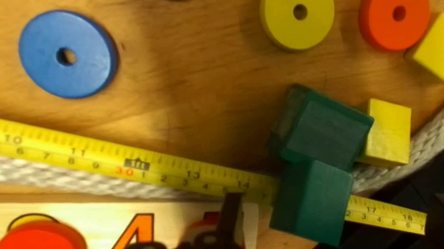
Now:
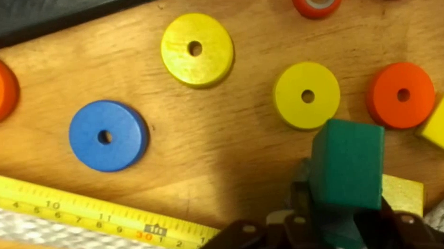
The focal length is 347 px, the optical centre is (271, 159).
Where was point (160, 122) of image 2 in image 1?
[130, 39]
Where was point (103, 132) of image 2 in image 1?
[63, 50]
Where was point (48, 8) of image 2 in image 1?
out of view
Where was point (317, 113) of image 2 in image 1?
[310, 32]
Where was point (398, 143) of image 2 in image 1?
[388, 67]
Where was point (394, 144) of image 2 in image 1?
[384, 68]
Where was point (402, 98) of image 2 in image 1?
[397, 17]
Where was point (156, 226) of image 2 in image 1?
[138, 160]
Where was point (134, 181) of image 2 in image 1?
[104, 110]
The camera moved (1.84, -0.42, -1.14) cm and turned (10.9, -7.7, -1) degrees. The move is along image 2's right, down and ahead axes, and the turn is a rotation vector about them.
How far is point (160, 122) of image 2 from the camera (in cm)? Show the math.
In image 1: (130, 39)
Lens distortion: small
With the camera's turn undone = (130, 39) rotated by (-10.9, 7.7, 1) degrees = (188, 111)
Disparity in x = 188 - 160 = 28 px
Pixels from centre = 188 - 271 = -83 px
Depth = (focal length * move right - pixels from centre * move ahead) / disparity = (347 * 1.84 - (-83) * (-1.14)) / 28 = (638.48 - 94.62) / 28 = 543.86 / 28 = 19.4 cm
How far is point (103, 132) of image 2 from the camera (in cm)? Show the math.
In image 1: (63, 50)
Lens distortion: small
With the camera's turn undone = (63, 50) rotated by (-10.9, 7.7, 1) degrees = (130, 121)
Disparity in x = 130 - 103 = 27 px
Pixels from centre = 130 - 271 = -141 px
Depth = (focal length * move right - pixels from centre * move ahead) / disparity = (347 * 1.84 - (-141) * (-1.14)) / 27 = (638.48 - 160.74) / 27 = 477.74 / 27 = 17.7 cm
